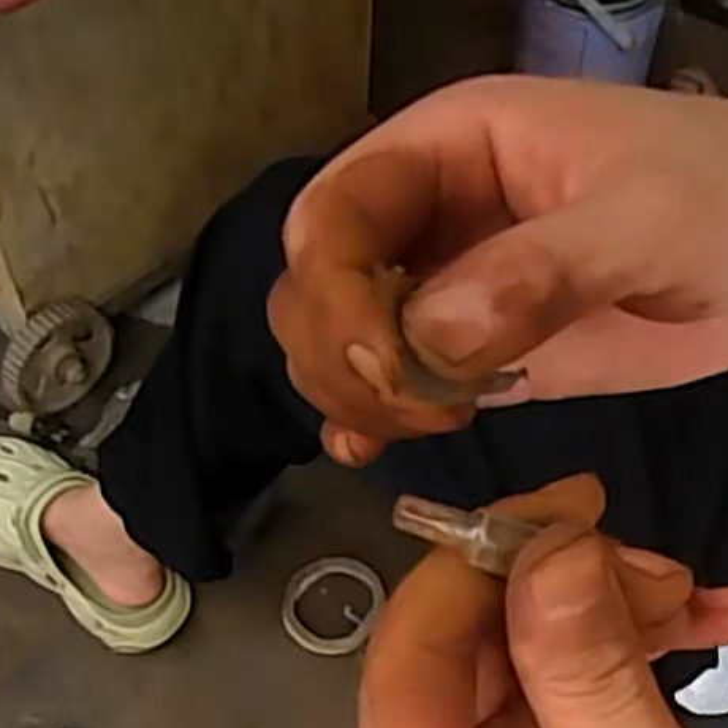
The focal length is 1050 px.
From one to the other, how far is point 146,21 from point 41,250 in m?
0.217

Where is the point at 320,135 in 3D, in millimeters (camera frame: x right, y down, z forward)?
(-46, -234, 1164)

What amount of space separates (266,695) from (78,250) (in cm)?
44.7

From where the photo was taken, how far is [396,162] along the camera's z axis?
21.3cm

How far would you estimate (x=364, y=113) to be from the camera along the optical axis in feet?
4.004

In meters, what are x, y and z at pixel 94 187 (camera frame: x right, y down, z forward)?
(-0.242, -0.153, 0.985)

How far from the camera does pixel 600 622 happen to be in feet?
0.552

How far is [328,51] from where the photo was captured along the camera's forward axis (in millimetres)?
1132

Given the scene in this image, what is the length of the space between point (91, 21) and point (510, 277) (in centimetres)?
77.8

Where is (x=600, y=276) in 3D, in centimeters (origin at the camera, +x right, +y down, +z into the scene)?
(4.2, -1.5, 19.3)

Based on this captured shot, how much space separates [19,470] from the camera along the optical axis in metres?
0.965

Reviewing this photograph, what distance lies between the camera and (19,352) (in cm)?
99.6

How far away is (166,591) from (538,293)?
78.4 cm

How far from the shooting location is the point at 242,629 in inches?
36.48

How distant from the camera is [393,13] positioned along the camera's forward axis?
57.52 inches

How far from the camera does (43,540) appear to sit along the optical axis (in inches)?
35.53

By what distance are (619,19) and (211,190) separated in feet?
1.516
